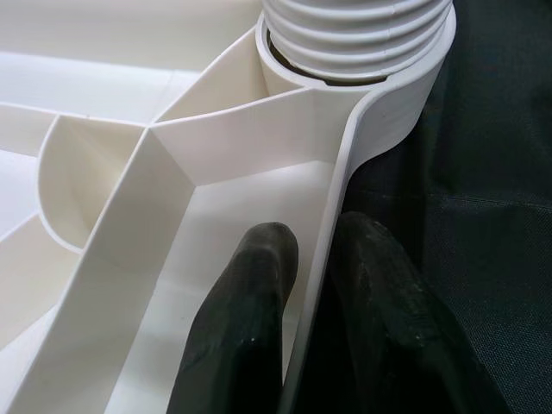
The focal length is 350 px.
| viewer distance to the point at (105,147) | 130 mm. |
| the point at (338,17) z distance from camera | 81 mm. |
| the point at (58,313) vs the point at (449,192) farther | The point at (449,192). |
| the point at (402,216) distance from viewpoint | 118 mm. |
